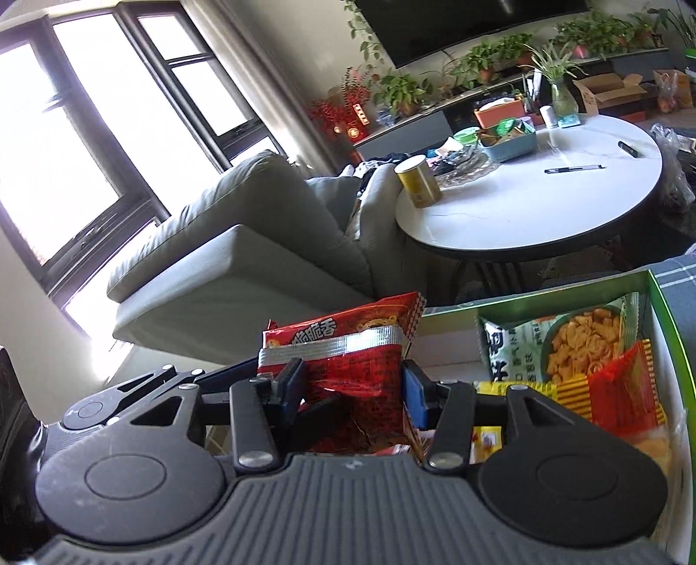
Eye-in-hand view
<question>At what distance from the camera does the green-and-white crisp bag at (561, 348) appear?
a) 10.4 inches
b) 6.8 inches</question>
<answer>b</answer>
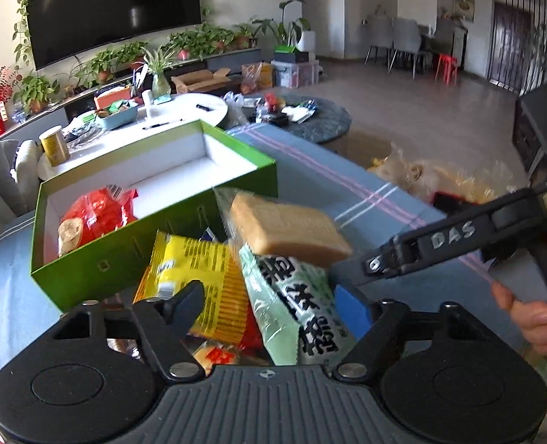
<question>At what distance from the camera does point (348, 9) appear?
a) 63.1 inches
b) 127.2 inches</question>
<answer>b</answer>
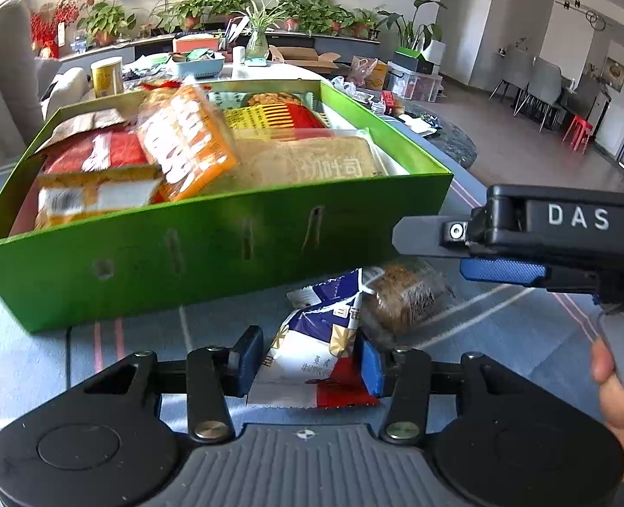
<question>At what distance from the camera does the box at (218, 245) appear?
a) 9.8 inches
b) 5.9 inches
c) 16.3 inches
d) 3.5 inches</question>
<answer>b</answer>
